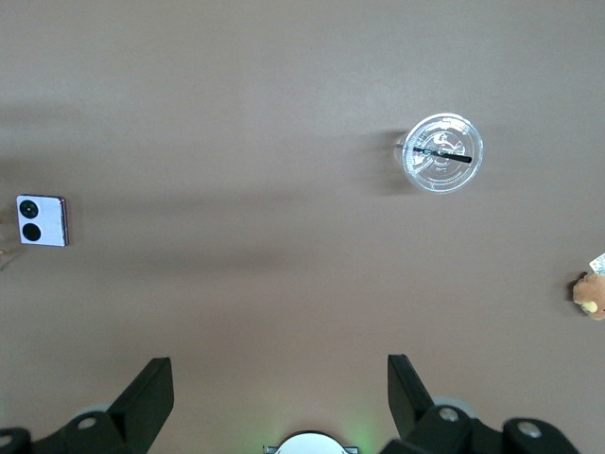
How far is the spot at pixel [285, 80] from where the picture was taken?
56.4 cm

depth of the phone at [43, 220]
60.7 cm

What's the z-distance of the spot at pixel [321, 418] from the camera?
70.1 cm

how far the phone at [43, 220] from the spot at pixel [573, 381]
97.8 cm

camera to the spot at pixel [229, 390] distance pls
69.3 cm

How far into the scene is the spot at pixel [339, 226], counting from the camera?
61.3 cm

